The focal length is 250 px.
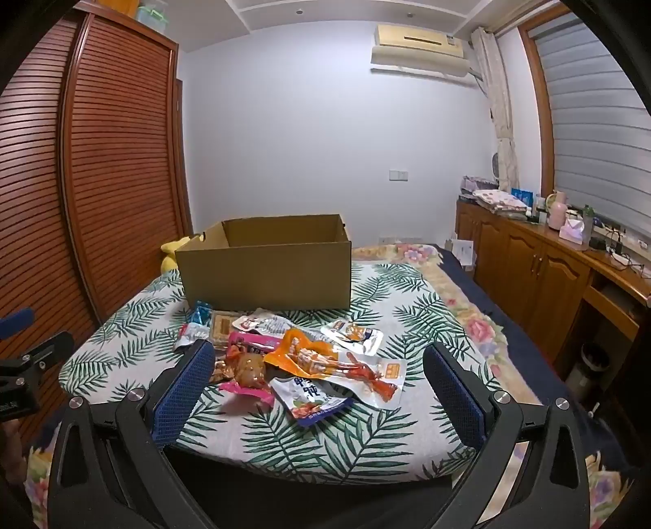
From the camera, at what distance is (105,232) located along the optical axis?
0.699 metres

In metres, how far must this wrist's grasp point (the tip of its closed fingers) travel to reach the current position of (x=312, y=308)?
0.308

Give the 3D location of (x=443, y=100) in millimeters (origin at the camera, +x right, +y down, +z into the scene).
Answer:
(1140, -1547, 1688)

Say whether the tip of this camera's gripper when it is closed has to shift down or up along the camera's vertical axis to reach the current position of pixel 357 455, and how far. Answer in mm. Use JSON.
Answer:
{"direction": "down", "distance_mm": 140}

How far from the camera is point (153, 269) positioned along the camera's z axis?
1015 mm

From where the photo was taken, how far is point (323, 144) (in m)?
1.950

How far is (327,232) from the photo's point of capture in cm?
61.3

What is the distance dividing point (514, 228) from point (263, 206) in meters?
2.028

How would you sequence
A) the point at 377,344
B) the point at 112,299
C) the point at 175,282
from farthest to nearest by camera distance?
1. the point at 112,299
2. the point at 175,282
3. the point at 377,344

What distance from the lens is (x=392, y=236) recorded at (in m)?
2.250

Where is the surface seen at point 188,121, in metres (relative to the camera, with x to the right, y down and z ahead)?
(-1.254, -1.433, 1.862)

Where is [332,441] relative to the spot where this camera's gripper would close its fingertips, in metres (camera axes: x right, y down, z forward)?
(0.012, 0.133, 0.076)

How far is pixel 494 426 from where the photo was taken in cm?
4.8

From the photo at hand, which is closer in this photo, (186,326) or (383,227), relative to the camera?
(186,326)

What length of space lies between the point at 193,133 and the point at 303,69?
1.172m

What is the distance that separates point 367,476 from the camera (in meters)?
0.172

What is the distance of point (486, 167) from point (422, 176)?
0.725m

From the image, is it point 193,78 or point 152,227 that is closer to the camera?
point 152,227

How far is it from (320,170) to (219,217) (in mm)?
1051

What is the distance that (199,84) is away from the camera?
5.605 feet

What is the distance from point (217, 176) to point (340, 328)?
2.204 m

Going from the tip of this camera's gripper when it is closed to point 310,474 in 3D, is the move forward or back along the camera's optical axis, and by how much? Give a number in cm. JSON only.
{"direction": "forward", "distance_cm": 4.8}

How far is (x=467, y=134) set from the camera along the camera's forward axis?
5.873ft

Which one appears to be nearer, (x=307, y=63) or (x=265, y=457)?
(x=265, y=457)

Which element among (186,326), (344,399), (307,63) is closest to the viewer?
(344,399)

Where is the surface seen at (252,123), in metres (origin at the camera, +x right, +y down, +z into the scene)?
(-0.589, -1.291, 1.886)

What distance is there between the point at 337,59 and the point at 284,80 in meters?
0.511
